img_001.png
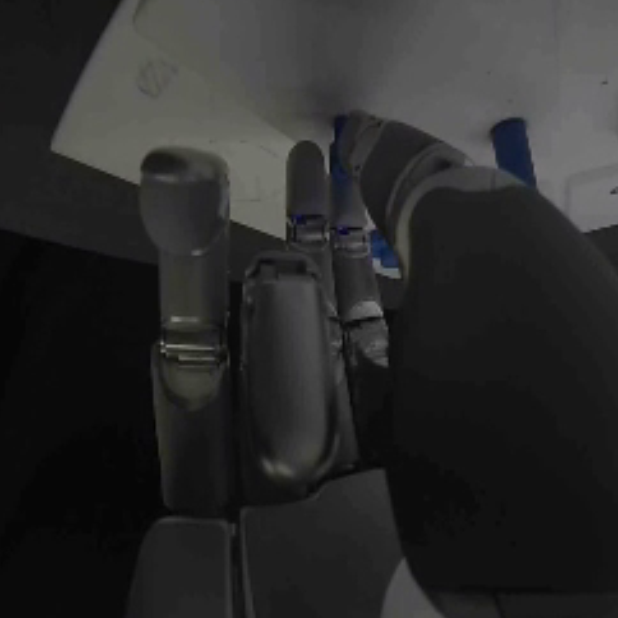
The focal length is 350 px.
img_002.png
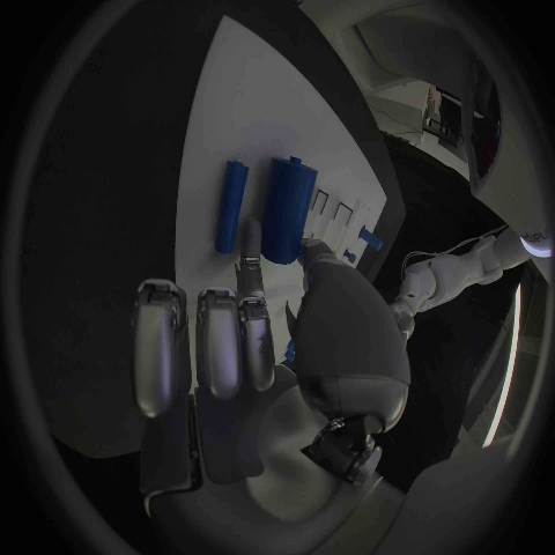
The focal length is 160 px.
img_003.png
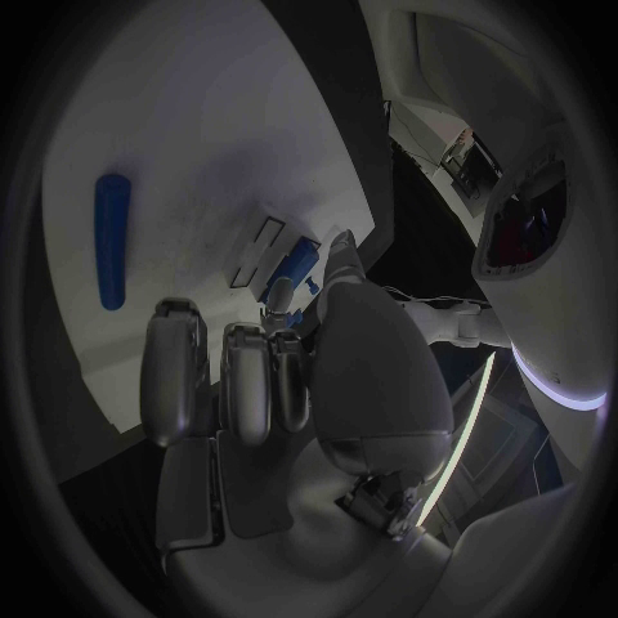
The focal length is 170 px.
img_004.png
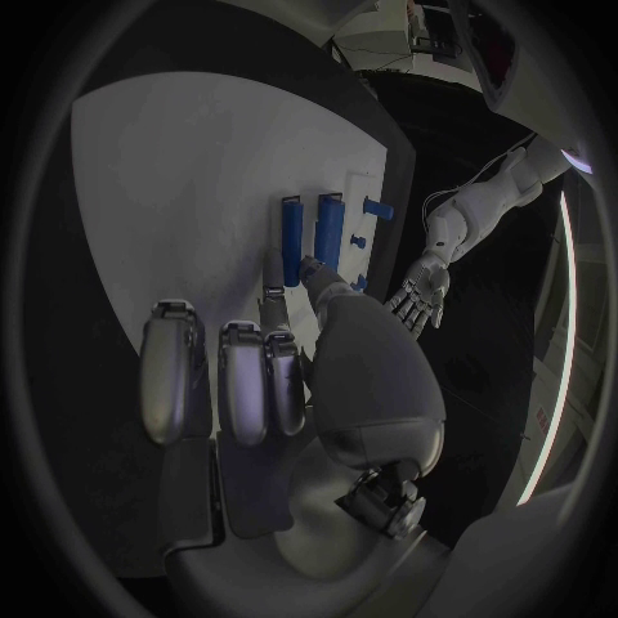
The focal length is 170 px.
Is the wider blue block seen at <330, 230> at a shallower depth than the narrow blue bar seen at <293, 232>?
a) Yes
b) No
b) No
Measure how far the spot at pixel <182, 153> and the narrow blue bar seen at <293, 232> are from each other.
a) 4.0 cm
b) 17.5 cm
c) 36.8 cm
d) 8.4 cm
d) 8.4 cm
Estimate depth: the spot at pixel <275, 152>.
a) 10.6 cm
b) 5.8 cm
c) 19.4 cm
a) 10.6 cm
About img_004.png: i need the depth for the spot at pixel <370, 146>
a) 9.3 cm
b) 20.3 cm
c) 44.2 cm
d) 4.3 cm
b) 20.3 cm
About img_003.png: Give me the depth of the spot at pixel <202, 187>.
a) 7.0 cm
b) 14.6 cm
a) 7.0 cm
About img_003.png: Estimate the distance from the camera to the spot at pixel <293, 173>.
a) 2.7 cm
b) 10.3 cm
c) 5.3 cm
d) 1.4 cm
b) 10.3 cm
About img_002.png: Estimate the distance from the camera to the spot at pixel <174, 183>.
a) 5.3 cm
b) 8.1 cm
b) 8.1 cm
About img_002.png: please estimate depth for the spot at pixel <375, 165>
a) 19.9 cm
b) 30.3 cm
a) 19.9 cm
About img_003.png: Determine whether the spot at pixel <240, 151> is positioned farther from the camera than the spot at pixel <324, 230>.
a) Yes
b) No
b) No
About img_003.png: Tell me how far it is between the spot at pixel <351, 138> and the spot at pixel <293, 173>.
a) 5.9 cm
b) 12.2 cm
a) 5.9 cm
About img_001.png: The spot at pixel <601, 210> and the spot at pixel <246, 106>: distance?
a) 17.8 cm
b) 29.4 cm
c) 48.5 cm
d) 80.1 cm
b) 29.4 cm
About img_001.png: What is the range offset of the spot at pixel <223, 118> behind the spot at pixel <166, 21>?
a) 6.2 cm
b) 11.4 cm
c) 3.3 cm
a) 6.2 cm
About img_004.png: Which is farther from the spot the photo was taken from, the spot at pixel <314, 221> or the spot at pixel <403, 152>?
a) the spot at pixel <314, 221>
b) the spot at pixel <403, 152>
b) the spot at pixel <403, 152>
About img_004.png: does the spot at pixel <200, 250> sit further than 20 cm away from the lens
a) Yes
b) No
b) No
